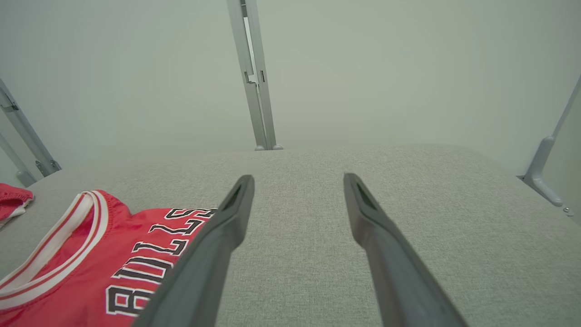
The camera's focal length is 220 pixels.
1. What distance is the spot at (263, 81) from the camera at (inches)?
about 28.5 inches
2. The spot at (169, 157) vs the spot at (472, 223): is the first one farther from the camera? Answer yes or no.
yes
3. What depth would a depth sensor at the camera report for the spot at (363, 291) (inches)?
about 8.8 inches
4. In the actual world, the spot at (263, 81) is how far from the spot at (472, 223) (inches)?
about 25.3 inches
